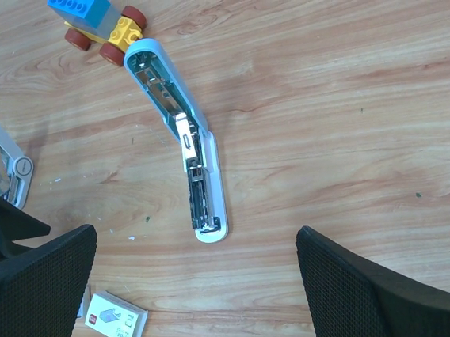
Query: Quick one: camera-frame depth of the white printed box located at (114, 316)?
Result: 31 cm.
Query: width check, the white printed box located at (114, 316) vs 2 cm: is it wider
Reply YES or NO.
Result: YES
